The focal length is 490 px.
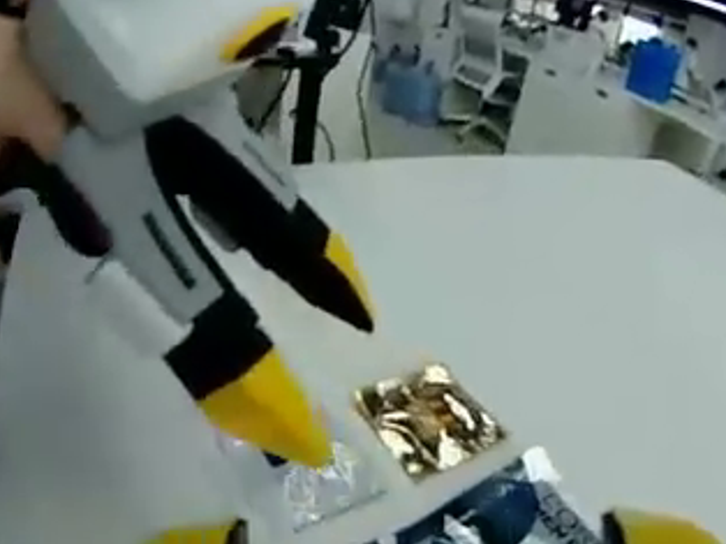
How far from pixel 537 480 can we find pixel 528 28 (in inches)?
136.03

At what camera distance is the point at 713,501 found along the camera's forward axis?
0.669 ft

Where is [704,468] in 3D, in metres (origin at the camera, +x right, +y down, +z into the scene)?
(0.206, 0.119, 0.225)

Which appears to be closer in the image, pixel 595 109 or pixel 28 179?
pixel 28 179

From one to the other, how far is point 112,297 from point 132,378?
0.084 metres

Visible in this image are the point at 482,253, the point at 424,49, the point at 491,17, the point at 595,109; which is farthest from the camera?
the point at 424,49

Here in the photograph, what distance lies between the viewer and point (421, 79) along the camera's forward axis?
3223 mm

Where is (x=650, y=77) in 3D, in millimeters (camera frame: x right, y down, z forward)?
(1601, -1156, 2261)

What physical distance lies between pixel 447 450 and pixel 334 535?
7.7cm

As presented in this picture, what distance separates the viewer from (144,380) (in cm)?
25.1

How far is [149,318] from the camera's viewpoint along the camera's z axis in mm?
297

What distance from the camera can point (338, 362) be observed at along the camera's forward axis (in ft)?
0.932

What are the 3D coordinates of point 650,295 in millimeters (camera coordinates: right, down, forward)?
(268, 19, 397)

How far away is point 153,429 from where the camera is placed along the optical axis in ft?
0.736

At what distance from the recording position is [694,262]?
48.0 cm

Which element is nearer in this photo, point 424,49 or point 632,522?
point 632,522

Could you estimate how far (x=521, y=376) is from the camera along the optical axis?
289 millimetres

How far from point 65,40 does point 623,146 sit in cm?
272.0

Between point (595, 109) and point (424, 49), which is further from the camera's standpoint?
point (424, 49)

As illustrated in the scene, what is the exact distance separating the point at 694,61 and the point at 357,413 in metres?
5.861

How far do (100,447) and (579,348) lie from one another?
1.018 ft

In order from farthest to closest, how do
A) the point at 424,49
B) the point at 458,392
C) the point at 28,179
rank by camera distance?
the point at 424,49, the point at 458,392, the point at 28,179

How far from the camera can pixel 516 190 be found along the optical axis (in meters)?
0.570
